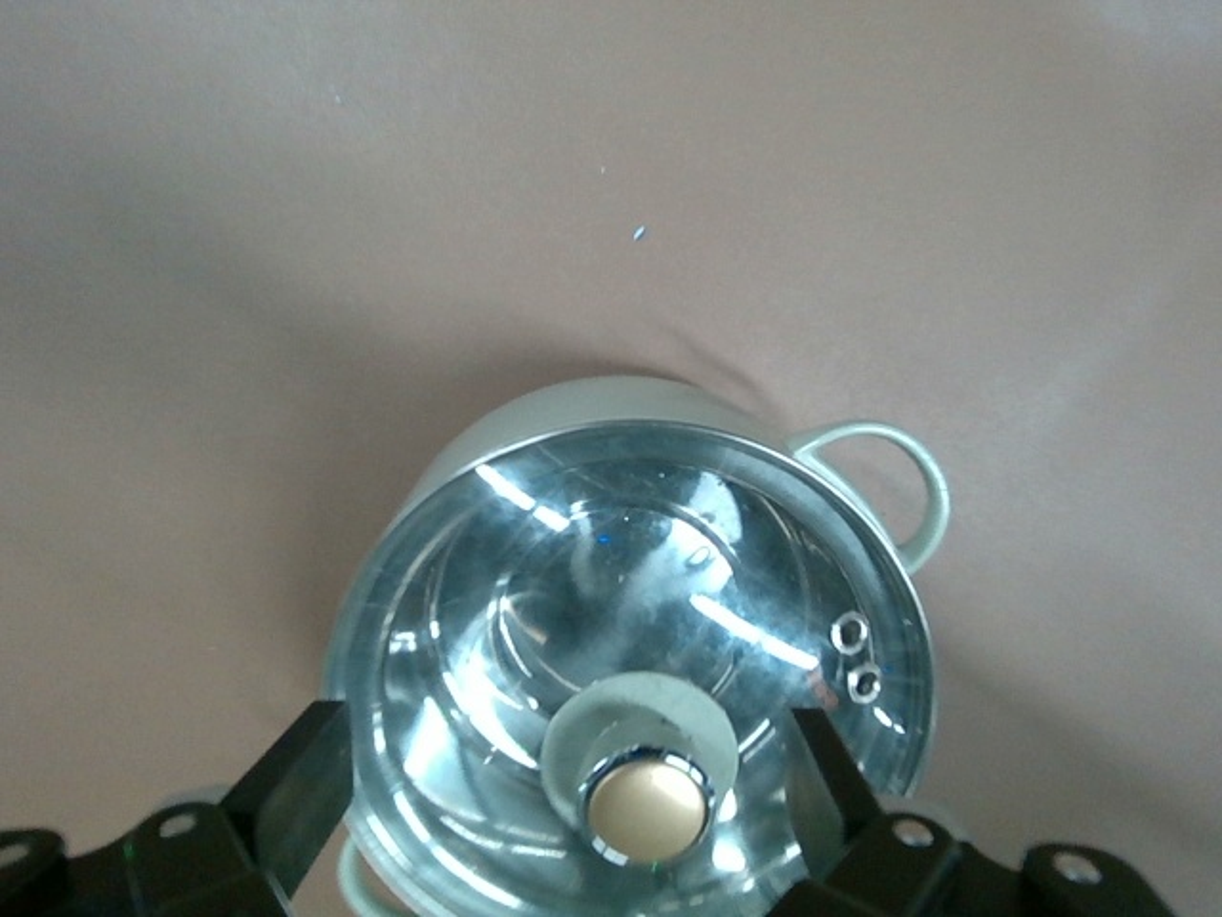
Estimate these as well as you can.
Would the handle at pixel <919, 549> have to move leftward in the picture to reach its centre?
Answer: yes
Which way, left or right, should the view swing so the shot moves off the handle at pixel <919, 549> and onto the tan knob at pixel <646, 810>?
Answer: left
